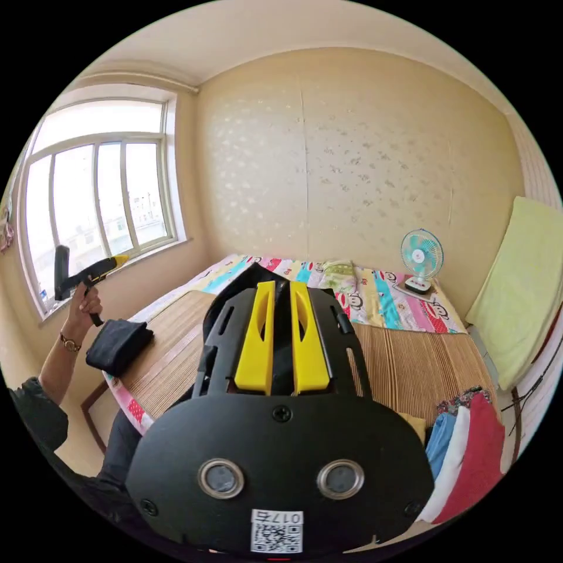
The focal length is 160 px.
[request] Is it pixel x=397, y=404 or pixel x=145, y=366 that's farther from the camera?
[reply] Comparing how far pixel x=397, y=404 and pixel x=145, y=366 are from the camera, the farther is pixel x=145, y=366.
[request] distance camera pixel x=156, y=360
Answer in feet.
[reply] Pixel x=156, y=360 lies at roughly 2.1 ft from the camera.
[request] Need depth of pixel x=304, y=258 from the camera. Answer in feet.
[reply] The z-distance from the camera to pixel x=304, y=258 is 5.1 ft.
